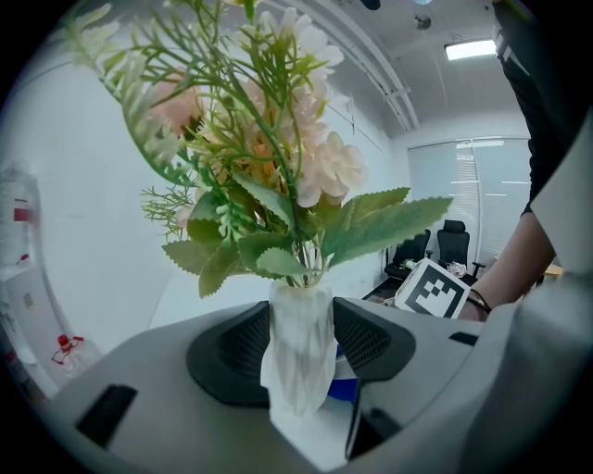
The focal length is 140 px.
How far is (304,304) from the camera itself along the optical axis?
87mm

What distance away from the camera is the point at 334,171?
72mm

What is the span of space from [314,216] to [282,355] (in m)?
0.10

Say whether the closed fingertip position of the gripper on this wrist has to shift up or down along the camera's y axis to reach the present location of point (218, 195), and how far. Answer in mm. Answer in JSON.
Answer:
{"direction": "up", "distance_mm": 72}

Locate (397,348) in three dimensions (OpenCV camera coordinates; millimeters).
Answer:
(40, 44, 38)

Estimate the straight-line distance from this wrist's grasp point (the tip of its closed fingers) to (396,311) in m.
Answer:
0.07

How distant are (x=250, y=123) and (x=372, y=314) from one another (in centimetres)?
11.1

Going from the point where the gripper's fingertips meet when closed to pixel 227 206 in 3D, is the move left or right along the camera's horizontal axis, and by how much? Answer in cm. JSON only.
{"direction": "left", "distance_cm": 3.9}

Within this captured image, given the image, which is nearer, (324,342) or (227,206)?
(227,206)

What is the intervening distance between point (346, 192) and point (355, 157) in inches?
0.83

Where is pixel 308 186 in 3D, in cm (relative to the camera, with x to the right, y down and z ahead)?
(0.7, -2.7, 7.4)

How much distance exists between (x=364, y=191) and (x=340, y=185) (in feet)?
5.10

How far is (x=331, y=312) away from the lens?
0.09 metres

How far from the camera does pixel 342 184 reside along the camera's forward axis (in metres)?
0.07

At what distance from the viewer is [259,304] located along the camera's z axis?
8.6 centimetres

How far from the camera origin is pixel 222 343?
0.04 meters

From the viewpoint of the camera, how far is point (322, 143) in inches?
2.65

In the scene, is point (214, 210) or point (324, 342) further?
point (324, 342)

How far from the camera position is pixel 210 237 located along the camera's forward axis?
0.199 ft

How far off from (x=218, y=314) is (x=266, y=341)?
0.134ft

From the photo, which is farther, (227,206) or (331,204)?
(331,204)

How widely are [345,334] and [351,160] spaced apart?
10.7 cm

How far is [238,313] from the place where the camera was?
0.07 meters

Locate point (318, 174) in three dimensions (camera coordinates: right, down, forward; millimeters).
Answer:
(12, -34, 72)

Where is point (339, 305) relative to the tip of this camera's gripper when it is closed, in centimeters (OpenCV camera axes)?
(2.0, -0.8, -2.7)
